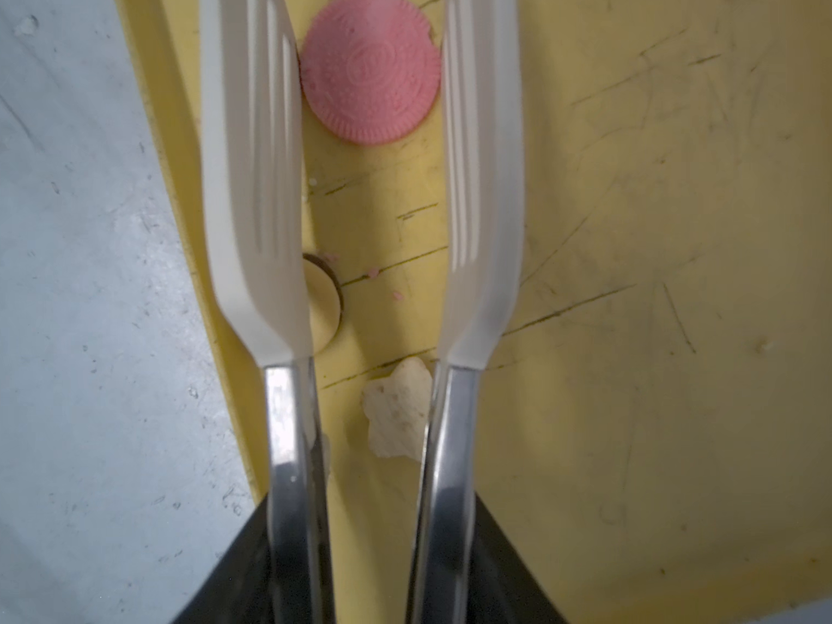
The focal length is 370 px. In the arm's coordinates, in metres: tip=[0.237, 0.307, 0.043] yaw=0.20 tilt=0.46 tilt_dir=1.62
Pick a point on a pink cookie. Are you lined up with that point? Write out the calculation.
Pink cookie: at (368, 53)
Spot straight below the gripper: (367, 459)
Error right in the picture ≈ 0.000 m
Error up in the picture ≈ 0.119 m
Picture right, in the arm's axes = (cos(yaw), sin(yaw)) = (cos(0.20), sin(0.20)) = (0.980, 0.199)
Picture up, in the arm's axes = (-sin(yaw), cos(yaw)) = (-0.199, 0.980)
Move = error right * picture right + error up * picture up = 0.000 * (0.980, 0.199) + 0.119 * (-0.199, 0.980) = (-0.024, 0.117) m
New position = tip + move = (0.237, 0.307) + (-0.024, 0.117) = (0.213, 0.424) m
Distance to move = sqrt((-0.024)^2 + 0.117^2) = 0.119 m
Lined up (within 0.02 m)? 0.119 >= 0.02, so no
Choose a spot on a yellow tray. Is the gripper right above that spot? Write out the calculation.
Yellow tray: at (691, 450)
Spot straight below the gripper: (367, 459)
Error right in the picture ≈ 0.110 m
Error up in the picture ≈ 0.002 m
Picture right, in the arm's axes = (cos(yaw), sin(yaw)) = (cos(0.20), sin(0.20)) = (0.980, 0.199)
Picture up, in the arm's axes = (-sin(yaw), cos(yaw)) = (-0.199, 0.980)
Move = error right * picture right + error up * picture up = 0.110 * (0.980, 0.199) + 0.002 * (-0.199, 0.980) = (0.107, 0.024) m
New position = tip + move = (0.237, 0.307) + (0.107, 0.024) = (0.344, 0.331) m
Distance to move = sqrt(0.107^2 + 0.024^2) = 0.110 m
Lined up (within 0.02 m)? 0.110 >= 0.02, so no
